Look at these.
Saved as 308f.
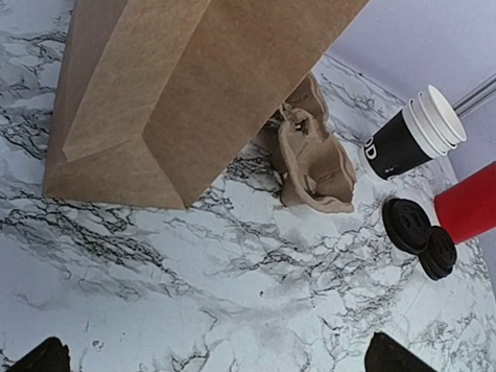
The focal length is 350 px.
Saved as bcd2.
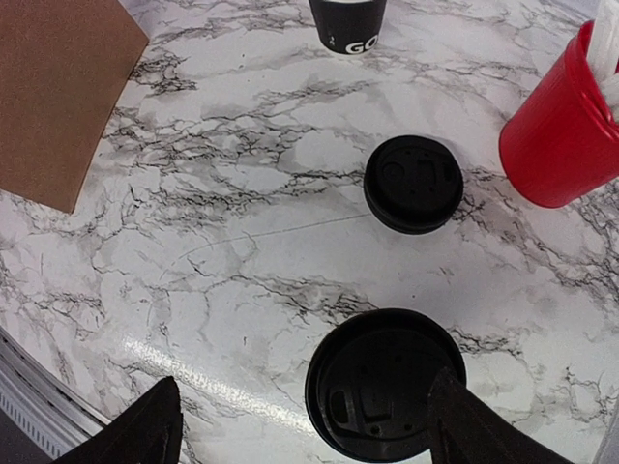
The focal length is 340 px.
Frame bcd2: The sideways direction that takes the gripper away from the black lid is left.
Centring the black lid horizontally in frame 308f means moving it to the left.
